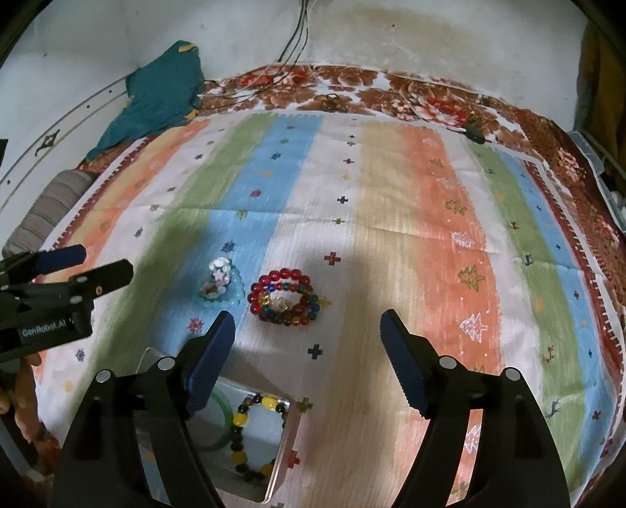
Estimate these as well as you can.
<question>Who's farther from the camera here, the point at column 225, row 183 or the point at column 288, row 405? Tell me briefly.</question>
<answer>The point at column 225, row 183 is farther.</answer>
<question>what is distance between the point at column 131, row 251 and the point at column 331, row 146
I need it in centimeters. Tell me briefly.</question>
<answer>They're about 43 cm apart.</answer>
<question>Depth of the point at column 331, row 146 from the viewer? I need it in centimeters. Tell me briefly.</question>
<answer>The camera is 47 cm from the point at column 331, row 146.</answer>
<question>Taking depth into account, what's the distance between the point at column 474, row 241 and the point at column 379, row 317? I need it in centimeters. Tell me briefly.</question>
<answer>Roughly 20 cm in a straight line.</answer>
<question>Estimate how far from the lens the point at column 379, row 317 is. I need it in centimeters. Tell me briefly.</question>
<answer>Close to 25 cm.</answer>
